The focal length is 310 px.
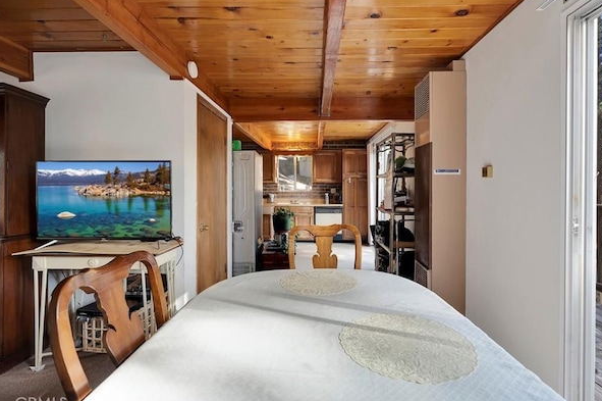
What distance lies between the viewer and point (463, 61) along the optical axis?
7.70 ft

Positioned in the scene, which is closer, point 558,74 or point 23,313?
point 558,74

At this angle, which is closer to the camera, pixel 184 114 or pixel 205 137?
pixel 184 114

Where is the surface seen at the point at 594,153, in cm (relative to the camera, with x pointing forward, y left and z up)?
(140, -136, 22)

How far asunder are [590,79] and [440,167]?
1.07 meters

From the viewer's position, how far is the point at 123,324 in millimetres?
956

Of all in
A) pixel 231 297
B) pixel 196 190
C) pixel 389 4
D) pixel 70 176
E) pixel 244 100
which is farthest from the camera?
pixel 244 100

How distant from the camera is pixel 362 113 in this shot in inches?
139

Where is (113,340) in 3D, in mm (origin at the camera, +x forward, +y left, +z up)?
(897, 533, -397)

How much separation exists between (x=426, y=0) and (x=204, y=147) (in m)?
2.10

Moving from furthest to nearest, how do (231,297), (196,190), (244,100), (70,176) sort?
(244,100) → (196,190) → (70,176) → (231,297)

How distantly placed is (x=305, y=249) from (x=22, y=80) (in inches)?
189

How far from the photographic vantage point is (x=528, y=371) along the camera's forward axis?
762 mm

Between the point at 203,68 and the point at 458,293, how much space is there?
284 cm

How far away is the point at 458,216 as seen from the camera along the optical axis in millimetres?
2384

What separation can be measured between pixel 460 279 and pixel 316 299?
166 cm

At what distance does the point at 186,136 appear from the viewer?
248cm

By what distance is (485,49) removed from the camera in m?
2.06

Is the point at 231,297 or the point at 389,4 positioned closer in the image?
the point at 231,297

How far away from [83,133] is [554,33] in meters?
3.13

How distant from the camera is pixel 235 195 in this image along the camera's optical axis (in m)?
4.36

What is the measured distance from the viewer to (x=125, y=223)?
2.24 m

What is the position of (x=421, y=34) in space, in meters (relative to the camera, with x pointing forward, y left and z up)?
(2.08, -0.82, 1.14)
